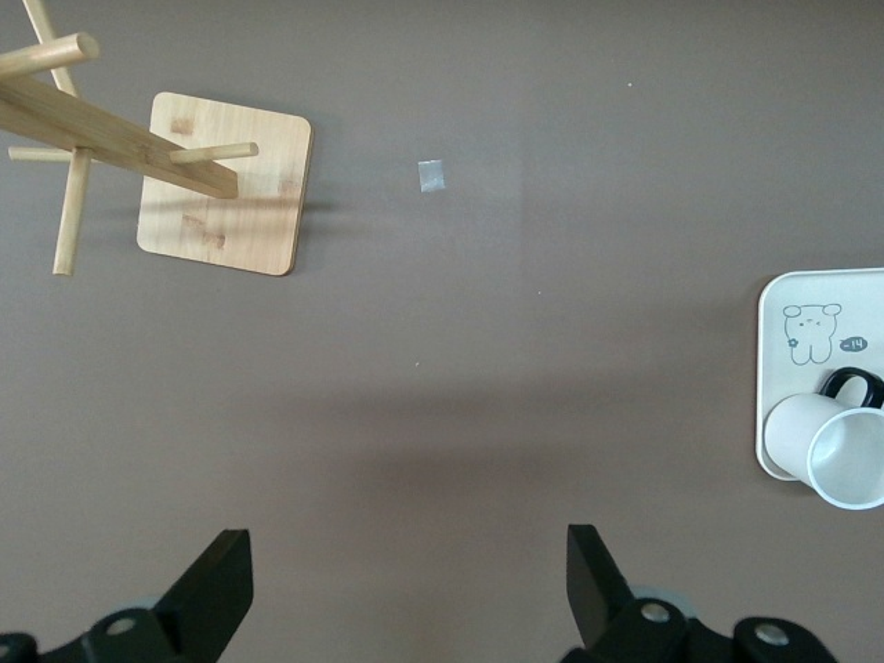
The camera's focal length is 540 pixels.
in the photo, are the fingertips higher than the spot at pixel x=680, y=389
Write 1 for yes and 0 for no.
0
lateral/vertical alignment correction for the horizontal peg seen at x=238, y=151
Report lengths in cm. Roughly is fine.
left 14 / up 18
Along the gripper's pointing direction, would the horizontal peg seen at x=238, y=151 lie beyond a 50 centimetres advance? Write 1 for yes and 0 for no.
0
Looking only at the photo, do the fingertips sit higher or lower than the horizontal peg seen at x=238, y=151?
lower
